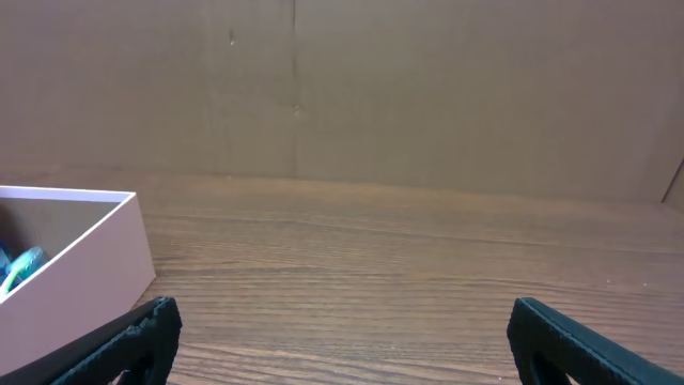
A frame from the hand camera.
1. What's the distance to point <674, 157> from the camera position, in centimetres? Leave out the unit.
58.9
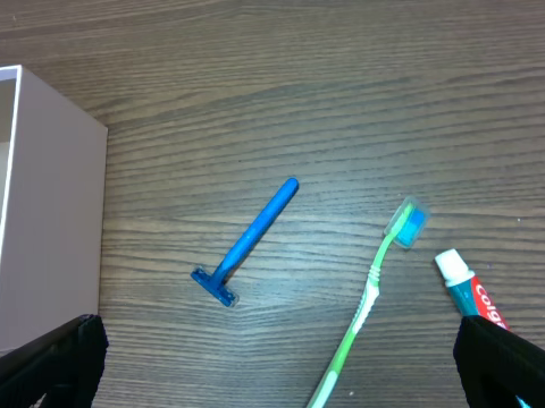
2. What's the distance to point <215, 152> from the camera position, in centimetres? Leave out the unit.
32.7
